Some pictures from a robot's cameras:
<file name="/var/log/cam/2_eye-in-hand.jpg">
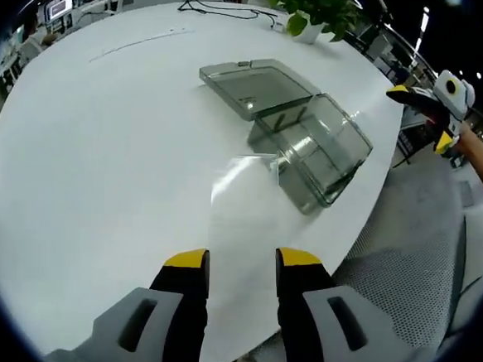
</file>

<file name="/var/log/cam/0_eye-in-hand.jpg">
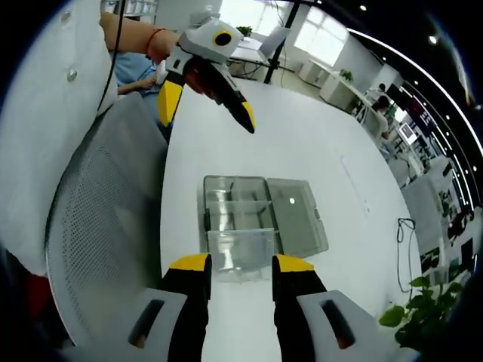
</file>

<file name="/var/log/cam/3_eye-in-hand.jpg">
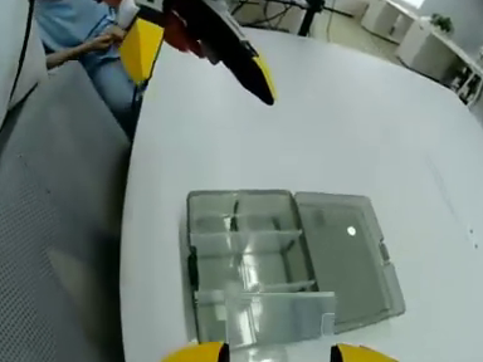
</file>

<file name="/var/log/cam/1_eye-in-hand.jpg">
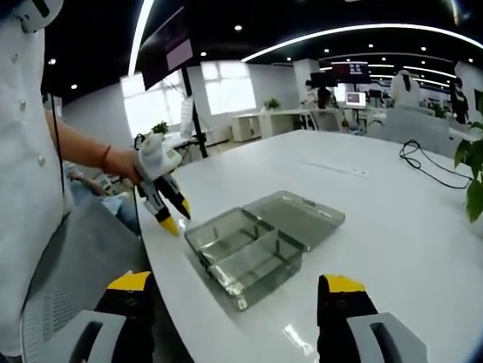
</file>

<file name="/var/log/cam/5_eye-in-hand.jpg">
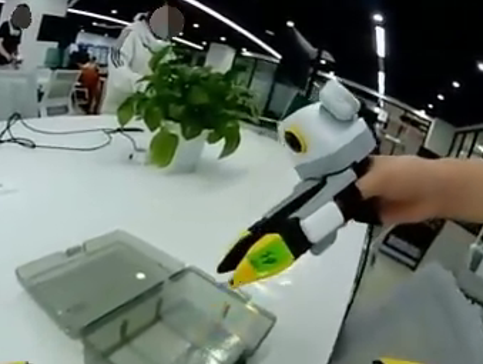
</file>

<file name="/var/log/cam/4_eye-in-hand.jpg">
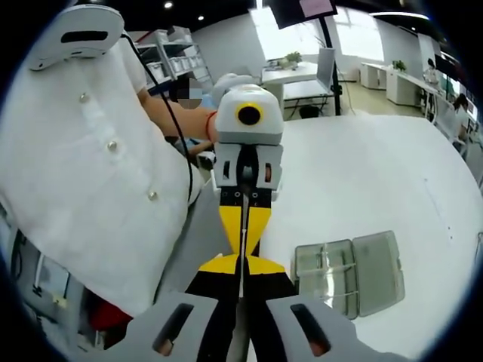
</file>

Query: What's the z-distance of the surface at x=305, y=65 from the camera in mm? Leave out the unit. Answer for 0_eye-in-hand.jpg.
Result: 3370
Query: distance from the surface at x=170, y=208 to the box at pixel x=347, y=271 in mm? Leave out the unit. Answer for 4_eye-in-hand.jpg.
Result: 344
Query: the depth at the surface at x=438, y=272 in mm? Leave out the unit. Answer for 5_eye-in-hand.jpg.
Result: 297
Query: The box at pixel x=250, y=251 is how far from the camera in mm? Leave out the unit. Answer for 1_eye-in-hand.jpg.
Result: 250
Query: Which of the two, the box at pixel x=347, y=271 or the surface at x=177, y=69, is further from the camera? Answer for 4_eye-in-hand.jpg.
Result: surface at x=177, y=69
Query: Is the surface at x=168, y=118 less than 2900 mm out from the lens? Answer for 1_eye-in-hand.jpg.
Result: No.
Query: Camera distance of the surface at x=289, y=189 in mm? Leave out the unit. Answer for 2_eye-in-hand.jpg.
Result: 189
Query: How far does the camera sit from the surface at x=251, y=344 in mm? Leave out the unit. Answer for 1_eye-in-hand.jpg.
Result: 145
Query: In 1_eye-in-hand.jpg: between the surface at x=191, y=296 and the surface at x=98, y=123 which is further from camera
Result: surface at x=98, y=123
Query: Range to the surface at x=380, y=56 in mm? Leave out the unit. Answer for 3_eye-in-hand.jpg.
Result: 3010
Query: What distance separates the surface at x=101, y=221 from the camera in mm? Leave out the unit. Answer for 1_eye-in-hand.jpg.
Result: 273
